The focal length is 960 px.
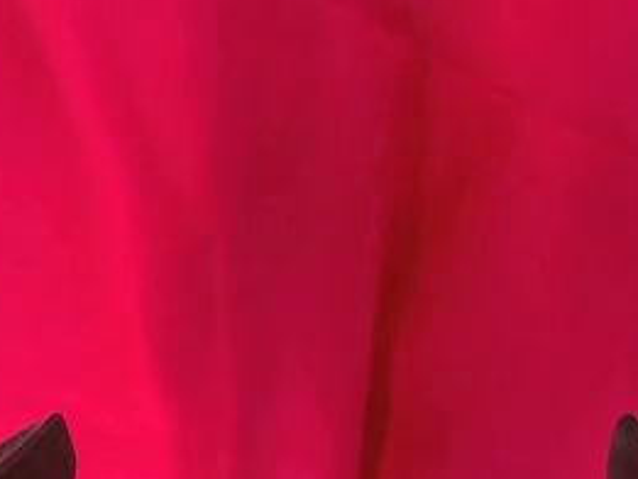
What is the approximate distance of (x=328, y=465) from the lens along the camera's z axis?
7.08 inches

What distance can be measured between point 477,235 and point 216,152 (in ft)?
0.17

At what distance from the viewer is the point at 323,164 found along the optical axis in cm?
17.6

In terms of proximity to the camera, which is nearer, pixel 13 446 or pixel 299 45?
pixel 13 446

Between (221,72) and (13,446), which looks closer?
(13,446)

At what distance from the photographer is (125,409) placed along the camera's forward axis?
0.18m

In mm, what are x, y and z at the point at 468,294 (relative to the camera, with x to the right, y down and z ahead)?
(28, 10, 178)

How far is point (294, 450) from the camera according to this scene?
0.18m

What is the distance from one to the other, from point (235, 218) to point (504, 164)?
0.164 ft

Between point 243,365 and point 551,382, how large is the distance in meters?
0.06

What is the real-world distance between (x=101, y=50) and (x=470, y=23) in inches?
2.60

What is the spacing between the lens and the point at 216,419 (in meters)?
0.18

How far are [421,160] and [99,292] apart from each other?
6.6 centimetres

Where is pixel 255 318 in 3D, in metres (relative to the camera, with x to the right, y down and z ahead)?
(-0.012, 0.015, 0.178)

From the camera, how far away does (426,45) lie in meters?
0.17

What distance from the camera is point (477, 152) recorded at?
17.5cm

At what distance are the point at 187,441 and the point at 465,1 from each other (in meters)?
0.10

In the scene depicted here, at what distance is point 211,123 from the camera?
176mm

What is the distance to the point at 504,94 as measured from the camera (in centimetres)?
17.3

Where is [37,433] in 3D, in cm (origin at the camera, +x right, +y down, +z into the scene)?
(-4.1, 2.8, 13.9)
